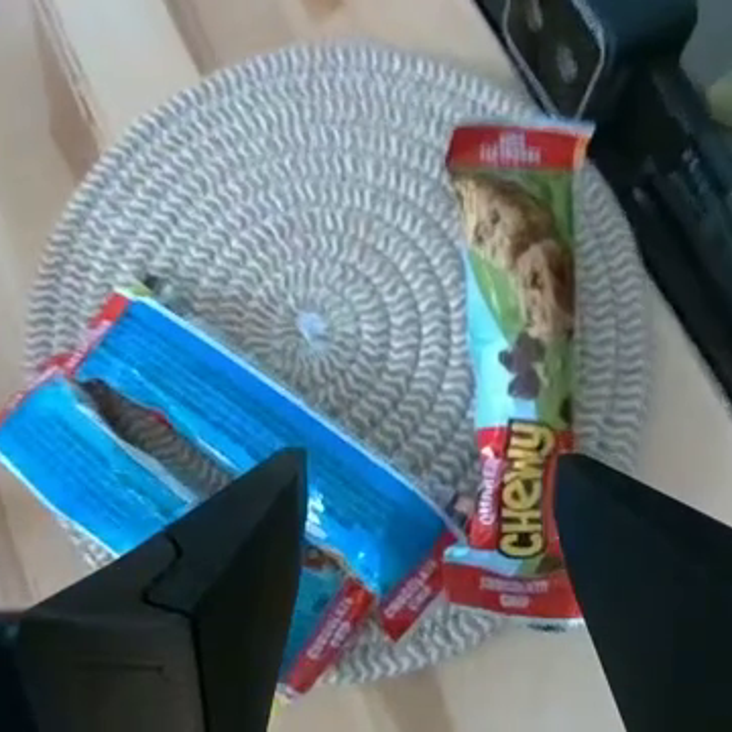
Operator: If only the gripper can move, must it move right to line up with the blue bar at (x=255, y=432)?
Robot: no
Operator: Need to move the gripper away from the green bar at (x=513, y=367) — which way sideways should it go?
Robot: left
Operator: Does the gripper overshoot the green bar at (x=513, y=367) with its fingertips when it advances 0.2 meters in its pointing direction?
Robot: yes
